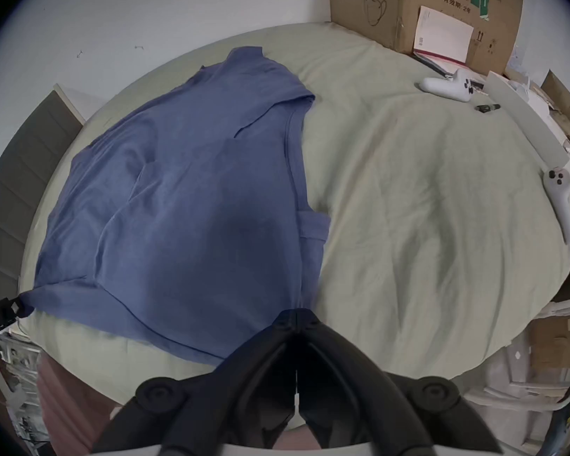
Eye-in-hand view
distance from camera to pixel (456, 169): 152 millimeters.
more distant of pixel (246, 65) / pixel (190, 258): Pixel (246, 65).
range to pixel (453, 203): 137 millimeters.
